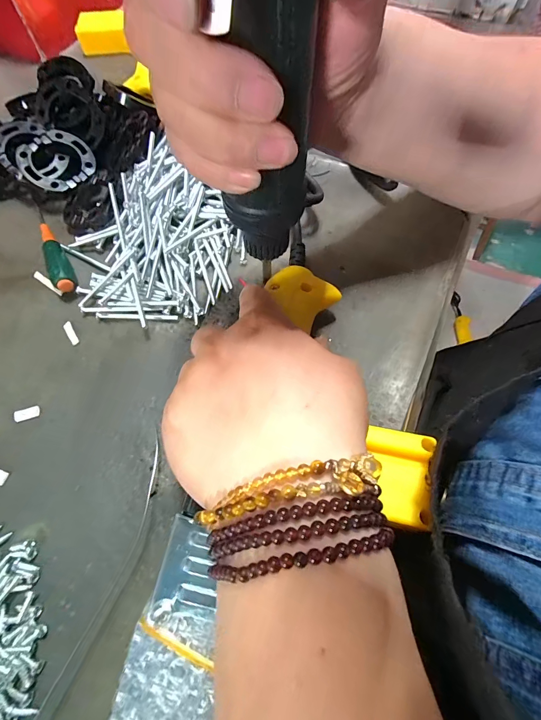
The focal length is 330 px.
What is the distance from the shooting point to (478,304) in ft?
3.76

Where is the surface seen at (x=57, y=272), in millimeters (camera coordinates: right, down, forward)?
(-160, -66, 252)

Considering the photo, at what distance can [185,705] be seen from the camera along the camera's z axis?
13.5cm

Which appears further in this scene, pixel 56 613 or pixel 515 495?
pixel 56 613

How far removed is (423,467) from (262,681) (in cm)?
10.3

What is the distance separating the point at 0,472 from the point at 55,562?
0.218ft

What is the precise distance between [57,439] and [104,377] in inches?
1.85

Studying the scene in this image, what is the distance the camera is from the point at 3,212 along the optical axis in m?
0.30

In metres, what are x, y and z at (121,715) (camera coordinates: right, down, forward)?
(-0.060, 0.144, 0.136)

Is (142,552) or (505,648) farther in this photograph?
(142,552)

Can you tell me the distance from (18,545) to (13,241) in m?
0.24

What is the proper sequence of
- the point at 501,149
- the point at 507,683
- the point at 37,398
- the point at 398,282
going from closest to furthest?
1. the point at 507,683
2. the point at 501,149
3. the point at 37,398
4. the point at 398,282

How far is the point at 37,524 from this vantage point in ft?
0.64

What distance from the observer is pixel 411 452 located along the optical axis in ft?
0.52

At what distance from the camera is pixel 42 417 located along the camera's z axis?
0.22 meters

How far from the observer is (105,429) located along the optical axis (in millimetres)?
215

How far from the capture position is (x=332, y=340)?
0.24 m

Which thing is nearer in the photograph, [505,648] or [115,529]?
[505,648]

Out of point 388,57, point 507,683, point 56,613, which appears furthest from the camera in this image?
point 56,613

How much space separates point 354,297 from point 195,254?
128mm

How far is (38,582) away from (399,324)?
10.58 inches

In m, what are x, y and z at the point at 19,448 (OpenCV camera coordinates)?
(-0.160, 0.056, 0.213)

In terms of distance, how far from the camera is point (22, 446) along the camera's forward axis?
0.698ft
